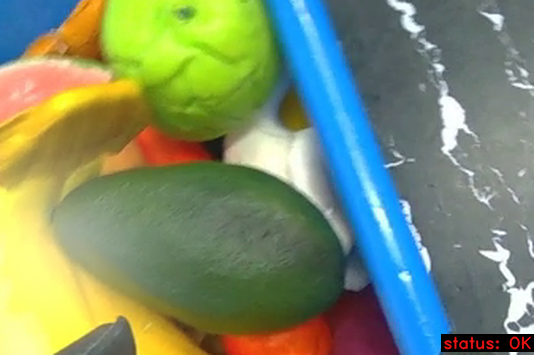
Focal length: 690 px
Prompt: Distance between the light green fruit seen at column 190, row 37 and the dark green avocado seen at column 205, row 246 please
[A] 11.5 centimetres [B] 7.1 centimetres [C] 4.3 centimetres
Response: B

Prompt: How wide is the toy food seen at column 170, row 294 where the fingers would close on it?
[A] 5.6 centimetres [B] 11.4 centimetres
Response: A

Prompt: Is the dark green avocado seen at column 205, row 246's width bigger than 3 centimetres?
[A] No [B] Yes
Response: B

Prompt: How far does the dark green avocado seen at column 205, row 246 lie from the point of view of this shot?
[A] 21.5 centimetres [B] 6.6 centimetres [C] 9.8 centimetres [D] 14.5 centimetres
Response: A

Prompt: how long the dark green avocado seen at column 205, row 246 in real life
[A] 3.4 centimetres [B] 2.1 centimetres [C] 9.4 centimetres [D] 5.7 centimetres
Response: C

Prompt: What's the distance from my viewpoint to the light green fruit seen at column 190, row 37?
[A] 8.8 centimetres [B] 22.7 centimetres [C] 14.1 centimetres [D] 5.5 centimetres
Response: B

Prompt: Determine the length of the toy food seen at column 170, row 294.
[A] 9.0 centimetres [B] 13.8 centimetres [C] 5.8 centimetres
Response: A

